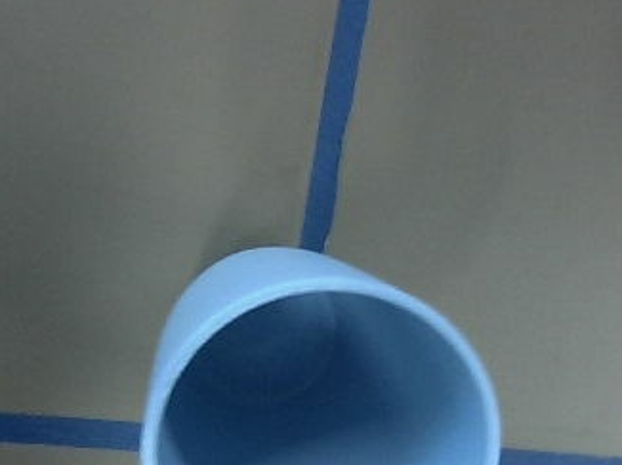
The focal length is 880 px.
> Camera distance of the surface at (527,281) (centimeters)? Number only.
31.4
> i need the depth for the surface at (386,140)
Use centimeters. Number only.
29.4
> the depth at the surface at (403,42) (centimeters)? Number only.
29.2
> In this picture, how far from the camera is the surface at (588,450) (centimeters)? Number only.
32.9
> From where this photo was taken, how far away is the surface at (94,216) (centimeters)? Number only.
27.4
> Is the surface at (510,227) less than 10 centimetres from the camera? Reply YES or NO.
NO
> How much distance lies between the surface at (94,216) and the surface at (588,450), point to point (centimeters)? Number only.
20.1
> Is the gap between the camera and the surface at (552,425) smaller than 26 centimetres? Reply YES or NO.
NO
